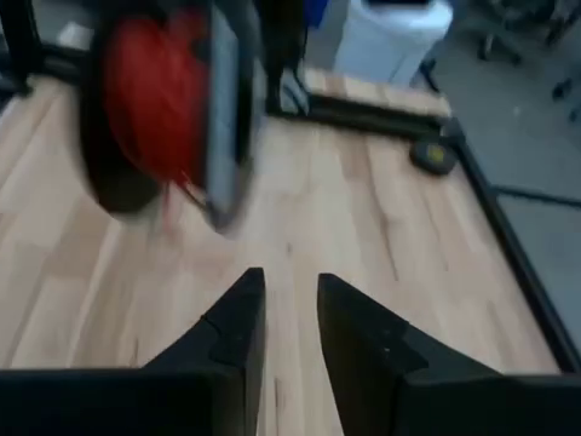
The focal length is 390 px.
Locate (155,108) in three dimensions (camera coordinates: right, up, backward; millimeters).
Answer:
(-31, 25, -88)

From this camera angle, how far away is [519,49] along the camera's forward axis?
3.388 metres

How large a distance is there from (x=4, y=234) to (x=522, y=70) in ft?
12.088

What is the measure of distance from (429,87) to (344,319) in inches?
111.45

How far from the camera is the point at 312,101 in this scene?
68.4 centimetres

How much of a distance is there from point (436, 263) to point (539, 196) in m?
1.941

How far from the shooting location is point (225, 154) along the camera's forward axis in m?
0.095

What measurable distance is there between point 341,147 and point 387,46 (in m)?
1.200

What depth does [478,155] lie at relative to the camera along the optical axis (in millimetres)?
2247

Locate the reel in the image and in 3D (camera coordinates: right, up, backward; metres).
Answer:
[170,109], at (-0.028, 0.025, -0.088)

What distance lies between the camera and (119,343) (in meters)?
0.358

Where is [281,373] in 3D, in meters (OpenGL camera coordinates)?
(-0.010, -0.153, -0.385)

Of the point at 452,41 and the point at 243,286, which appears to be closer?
the point at 243,286

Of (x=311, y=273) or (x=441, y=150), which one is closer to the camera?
(x=311, y=273)

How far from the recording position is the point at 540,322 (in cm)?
51.6

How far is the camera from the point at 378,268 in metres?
0.507

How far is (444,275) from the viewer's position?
0.529 meters

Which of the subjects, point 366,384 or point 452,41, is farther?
point 452,41
